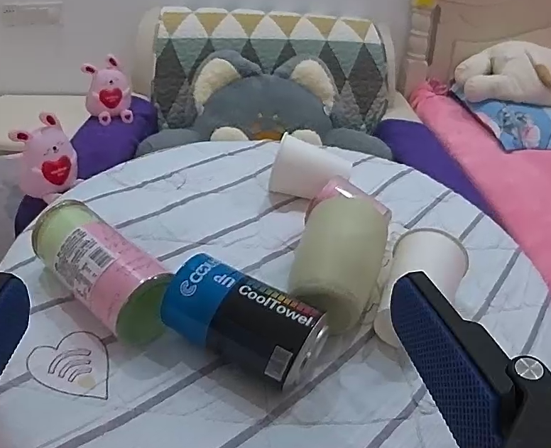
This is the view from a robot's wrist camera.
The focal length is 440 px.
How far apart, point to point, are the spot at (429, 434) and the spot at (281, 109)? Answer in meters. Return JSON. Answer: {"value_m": 0.861}
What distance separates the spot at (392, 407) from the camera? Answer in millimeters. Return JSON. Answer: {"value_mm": 292}
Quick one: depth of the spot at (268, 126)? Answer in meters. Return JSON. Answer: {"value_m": 1.017}
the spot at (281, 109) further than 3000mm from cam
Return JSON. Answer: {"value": false}
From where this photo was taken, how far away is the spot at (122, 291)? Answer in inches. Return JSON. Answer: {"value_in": 11.3}
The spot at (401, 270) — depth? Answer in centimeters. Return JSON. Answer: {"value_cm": 34.6}
